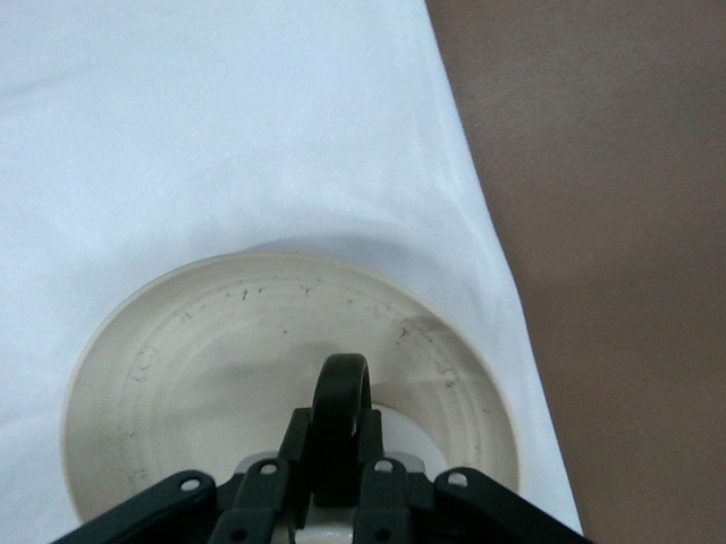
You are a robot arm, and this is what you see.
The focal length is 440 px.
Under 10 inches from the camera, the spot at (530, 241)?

yes

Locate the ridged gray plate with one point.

(193, 341)

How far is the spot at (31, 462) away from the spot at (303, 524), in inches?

approximately 8.9 inches

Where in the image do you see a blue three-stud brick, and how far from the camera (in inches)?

not in this picture

